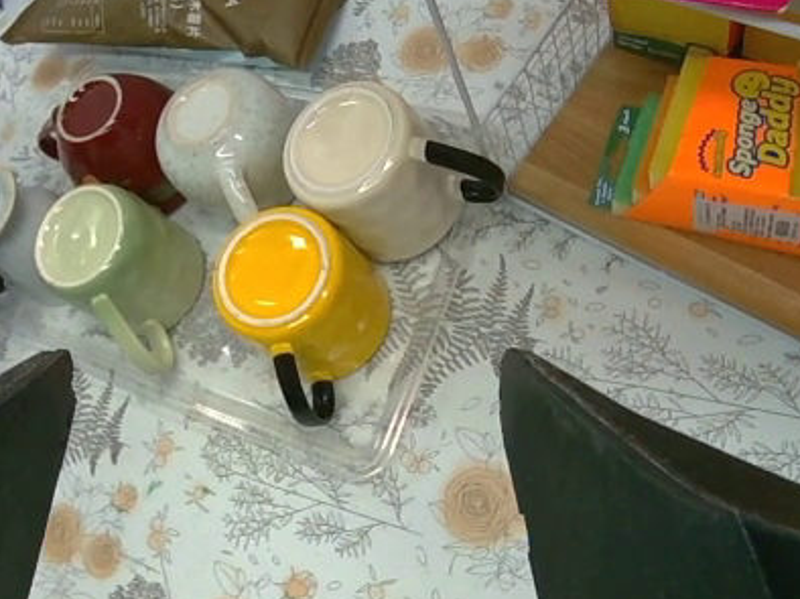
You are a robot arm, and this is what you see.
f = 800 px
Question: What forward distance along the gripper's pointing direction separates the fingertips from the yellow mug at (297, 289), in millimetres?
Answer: Approx. 192 mm.

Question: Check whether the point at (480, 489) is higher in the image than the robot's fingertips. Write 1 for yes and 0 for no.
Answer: 0.

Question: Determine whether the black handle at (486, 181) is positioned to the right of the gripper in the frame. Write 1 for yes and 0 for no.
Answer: 1

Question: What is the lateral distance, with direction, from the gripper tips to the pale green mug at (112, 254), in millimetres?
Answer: 112 mm left.

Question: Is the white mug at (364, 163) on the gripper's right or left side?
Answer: Right.

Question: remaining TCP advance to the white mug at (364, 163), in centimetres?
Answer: Approx. 25.0 cm.

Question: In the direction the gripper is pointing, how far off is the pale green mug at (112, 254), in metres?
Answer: Approx. 0.244 m.

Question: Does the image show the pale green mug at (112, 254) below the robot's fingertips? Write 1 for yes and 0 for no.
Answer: 0.

